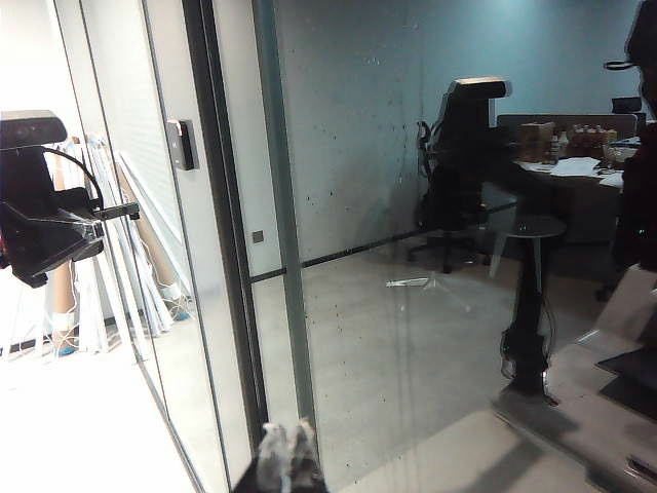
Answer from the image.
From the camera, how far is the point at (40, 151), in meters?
0.392 m.
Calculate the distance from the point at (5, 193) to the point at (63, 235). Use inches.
2.2 in.
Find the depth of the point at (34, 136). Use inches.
15.0 in.
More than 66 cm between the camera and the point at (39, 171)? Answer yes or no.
No.
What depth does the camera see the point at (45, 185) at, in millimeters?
391 mm.
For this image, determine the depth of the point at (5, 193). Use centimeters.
36.7 cm.
